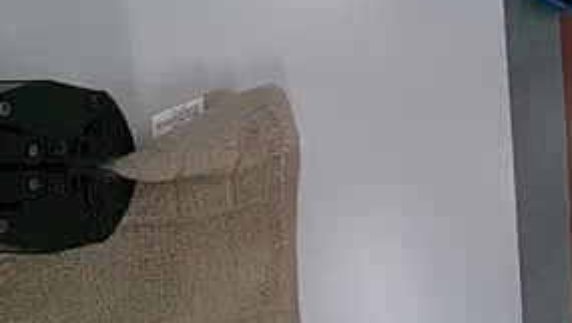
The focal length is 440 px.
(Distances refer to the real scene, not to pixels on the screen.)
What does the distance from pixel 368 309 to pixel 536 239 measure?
71.95 inches

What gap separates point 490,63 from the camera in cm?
32.6

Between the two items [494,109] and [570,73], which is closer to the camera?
[494,109]

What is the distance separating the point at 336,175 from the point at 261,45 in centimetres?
9.0

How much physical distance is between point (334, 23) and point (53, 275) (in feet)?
0.65

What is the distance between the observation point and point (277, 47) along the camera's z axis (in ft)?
0.79

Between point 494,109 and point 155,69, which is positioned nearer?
point 155,69

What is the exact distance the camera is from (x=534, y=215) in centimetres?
178.6

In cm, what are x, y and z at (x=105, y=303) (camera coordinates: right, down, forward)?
(-8.5, 6.7, 20.2)

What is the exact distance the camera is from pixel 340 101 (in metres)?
0.27

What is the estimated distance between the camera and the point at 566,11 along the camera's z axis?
5.912 feet

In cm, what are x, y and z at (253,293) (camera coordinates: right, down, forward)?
(-1.8, 7.5, 24.3)

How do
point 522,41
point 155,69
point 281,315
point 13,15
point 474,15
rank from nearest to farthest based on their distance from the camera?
point 13,15
point 155,69
point 281,315
point 474,15
point 522,41

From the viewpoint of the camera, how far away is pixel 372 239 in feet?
0.94

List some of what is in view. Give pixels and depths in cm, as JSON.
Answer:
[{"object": "tan towel", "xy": [135, 319], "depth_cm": 20.9}]

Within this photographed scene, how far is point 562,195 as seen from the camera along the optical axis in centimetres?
188.5

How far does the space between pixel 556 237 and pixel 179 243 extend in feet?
6.88

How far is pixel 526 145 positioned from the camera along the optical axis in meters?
1.72
